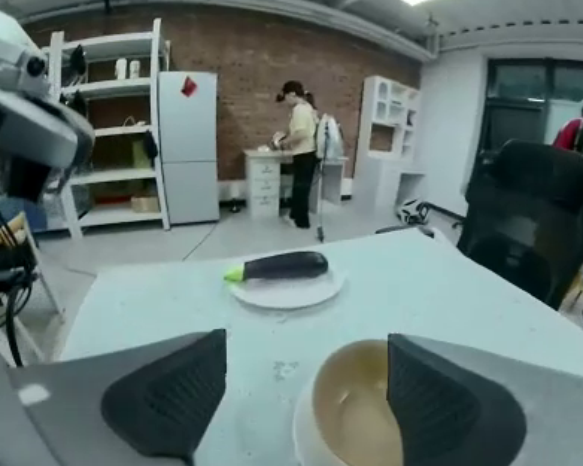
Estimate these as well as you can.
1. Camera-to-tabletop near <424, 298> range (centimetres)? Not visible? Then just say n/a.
About 31 cm.
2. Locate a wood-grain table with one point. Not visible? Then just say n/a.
n/a
